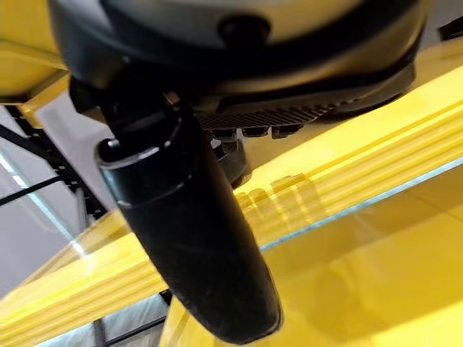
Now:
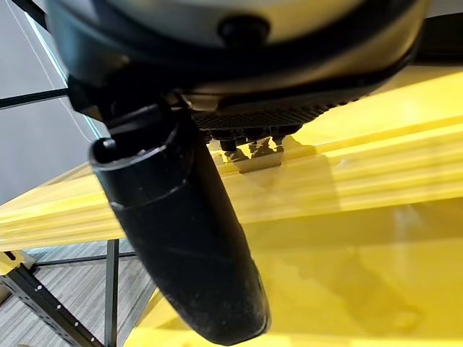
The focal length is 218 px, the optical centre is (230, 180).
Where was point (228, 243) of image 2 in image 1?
on the gripper
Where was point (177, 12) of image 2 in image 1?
on the gripper
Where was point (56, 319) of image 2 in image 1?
out of view
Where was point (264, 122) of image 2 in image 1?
on the gripper
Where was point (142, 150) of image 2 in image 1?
on the gripper
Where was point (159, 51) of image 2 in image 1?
on the gripper
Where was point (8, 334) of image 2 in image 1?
out of view
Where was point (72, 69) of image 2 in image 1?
on the gripper
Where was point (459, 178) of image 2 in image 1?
[333, 199]
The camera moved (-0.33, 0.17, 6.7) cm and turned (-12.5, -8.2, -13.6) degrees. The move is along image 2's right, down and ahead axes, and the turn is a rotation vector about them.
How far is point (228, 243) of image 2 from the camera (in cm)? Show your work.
In image 1: it moves with the camera, so can't triangulate
Depth by eye ≈ 6.5 cm
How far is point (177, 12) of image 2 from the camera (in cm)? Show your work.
In image 1: it moves with the camera, so can't triangulate
Depth by eye ≈ 4.5 cm
